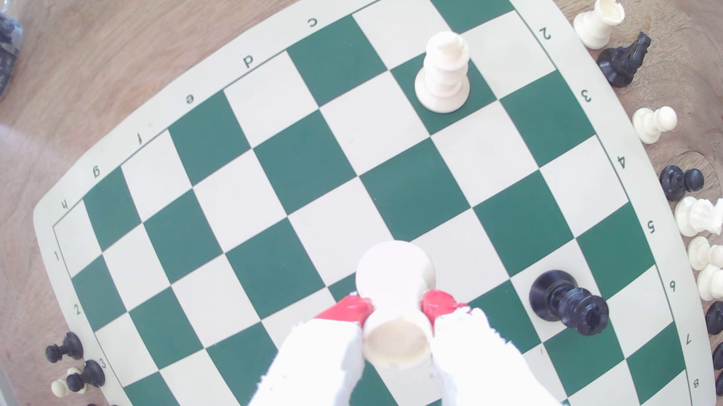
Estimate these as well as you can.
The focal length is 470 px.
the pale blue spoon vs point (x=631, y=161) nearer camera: not in this picture
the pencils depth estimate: not visible
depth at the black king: 16.4cm
